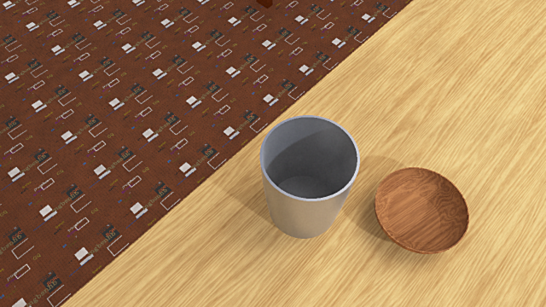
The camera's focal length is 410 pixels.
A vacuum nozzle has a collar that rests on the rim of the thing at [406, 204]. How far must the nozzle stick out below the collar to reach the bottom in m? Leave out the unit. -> 0.026
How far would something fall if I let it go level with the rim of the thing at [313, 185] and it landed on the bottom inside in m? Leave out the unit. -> 0.103
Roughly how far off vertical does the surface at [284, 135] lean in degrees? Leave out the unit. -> 2
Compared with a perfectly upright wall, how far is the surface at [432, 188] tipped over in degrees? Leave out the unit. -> 44
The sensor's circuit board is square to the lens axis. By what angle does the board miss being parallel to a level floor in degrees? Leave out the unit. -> 31
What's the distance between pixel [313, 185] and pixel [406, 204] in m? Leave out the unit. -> 0.101
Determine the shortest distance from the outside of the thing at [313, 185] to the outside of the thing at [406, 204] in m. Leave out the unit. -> 0.032
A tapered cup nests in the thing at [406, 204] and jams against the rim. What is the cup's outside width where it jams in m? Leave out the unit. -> 0.090
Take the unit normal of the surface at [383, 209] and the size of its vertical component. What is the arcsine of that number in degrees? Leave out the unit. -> 51
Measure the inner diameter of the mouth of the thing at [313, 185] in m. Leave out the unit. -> 0.081
